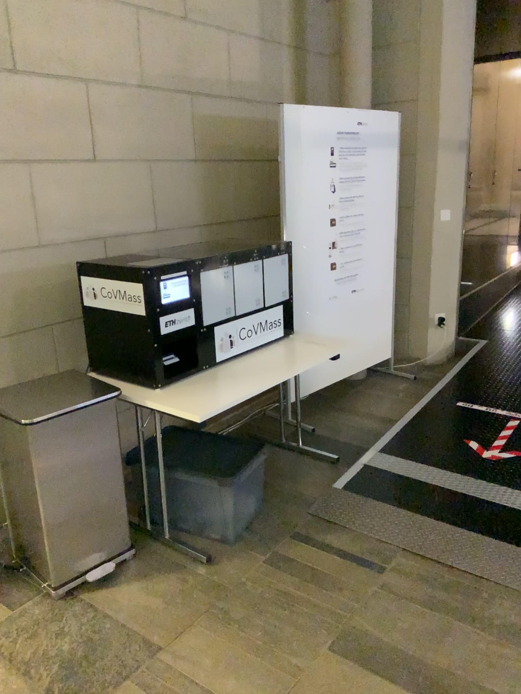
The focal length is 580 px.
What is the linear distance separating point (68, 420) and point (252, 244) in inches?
83.4

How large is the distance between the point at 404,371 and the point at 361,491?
1.84m

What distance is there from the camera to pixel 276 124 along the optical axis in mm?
4172

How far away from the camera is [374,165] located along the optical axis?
4.01m

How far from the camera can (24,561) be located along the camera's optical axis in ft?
7.96

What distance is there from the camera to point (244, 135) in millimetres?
3967

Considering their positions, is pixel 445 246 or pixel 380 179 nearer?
pixel 380 179

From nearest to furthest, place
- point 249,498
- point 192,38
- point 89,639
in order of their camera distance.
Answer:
point 89,639, point 249,498, point 192,38

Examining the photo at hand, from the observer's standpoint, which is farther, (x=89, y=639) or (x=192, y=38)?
(x=192, y=38)

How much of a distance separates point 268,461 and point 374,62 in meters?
3.03

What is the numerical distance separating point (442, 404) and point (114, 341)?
228 cm

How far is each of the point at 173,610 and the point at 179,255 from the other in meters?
1.96

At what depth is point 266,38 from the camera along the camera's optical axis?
4.01m

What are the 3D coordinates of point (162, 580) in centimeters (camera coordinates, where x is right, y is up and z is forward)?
(-39, -97, 233)

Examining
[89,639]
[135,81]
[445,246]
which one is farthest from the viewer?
[445,246]

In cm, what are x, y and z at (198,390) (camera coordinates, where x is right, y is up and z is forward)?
(-25, -21, 240)

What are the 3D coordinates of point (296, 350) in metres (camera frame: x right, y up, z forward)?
(0.18, -0.05, 2.93)

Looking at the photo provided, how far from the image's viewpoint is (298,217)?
138 inches

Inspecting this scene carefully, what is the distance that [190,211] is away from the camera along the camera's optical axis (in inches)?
143

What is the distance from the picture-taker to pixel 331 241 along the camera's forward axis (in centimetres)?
374

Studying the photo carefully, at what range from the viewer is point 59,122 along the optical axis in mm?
2805

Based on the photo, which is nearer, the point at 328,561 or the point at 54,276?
the point at 328,561

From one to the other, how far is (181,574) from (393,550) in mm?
889
